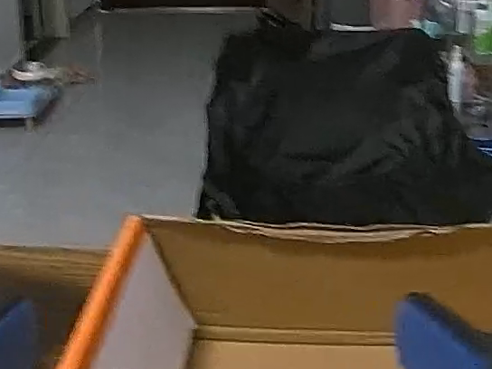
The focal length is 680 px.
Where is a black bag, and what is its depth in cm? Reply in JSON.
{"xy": [328, 127], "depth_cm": 133.3}
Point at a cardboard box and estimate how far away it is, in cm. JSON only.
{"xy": [193, 311], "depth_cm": 32.5}
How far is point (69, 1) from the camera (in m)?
3.788
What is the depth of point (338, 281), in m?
0.312
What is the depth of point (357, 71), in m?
1.333
